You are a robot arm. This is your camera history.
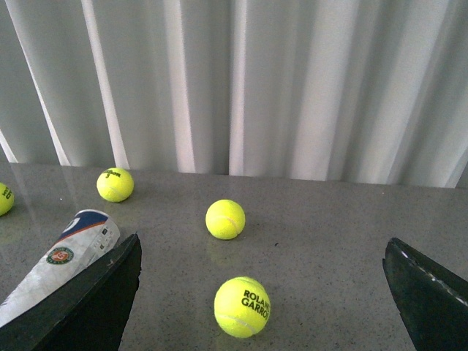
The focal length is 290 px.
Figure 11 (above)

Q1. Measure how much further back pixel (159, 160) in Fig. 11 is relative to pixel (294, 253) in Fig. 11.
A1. 0.256 metres.

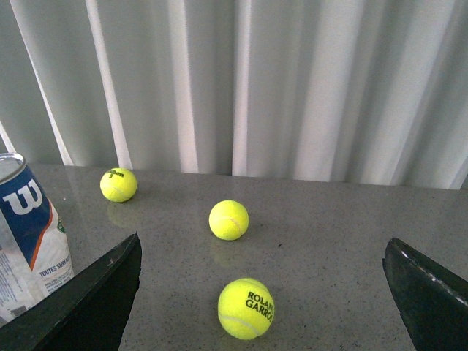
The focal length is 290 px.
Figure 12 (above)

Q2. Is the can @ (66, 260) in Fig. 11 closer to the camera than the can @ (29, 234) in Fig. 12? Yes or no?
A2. No.

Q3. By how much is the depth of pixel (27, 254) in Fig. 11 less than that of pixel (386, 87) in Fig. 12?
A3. 0.132 metres.

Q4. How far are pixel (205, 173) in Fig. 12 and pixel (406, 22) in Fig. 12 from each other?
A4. 0.511 metres.

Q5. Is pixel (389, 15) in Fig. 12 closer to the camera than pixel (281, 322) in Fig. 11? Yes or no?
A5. No.

